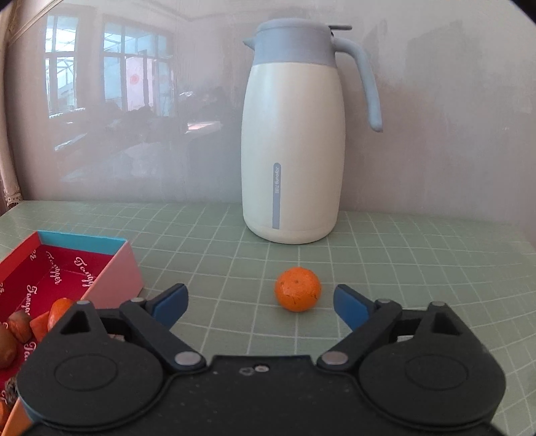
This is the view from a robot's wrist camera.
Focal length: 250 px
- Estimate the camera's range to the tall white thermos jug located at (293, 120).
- 23.9 centimeters.
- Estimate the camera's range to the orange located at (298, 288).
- 19.9 centimeters.
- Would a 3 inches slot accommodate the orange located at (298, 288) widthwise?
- Yes.
